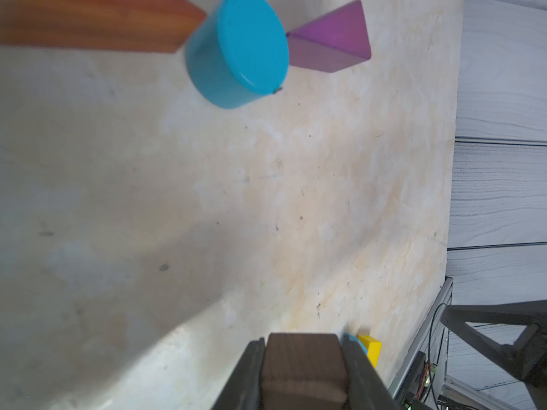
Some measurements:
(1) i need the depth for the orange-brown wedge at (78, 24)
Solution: 6.3 centimeters
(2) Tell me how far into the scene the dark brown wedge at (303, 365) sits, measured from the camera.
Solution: 7.0 centimeters
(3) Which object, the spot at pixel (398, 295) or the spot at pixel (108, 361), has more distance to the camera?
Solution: the spot at pixel (398, 295)
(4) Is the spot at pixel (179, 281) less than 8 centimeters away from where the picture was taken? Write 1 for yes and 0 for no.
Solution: 0
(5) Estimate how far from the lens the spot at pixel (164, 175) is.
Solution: 9.2 centimeters
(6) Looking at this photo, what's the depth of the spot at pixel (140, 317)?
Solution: 9.0 centimeters
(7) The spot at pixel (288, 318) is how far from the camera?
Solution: 14.3 centimeters
